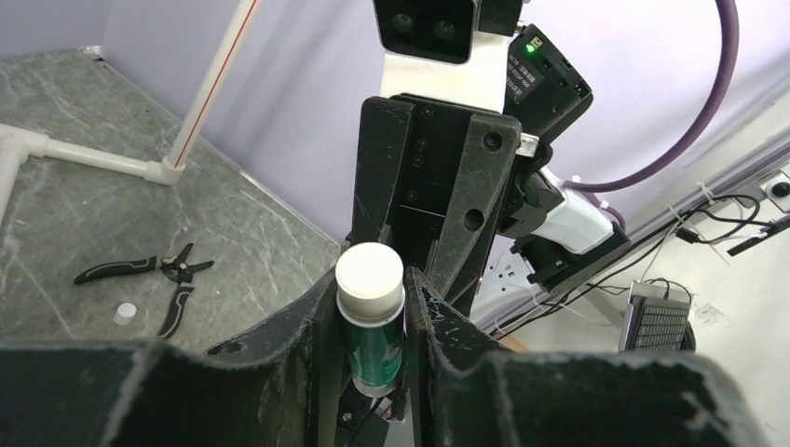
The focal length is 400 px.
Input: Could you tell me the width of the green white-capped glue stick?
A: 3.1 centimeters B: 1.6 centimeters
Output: B
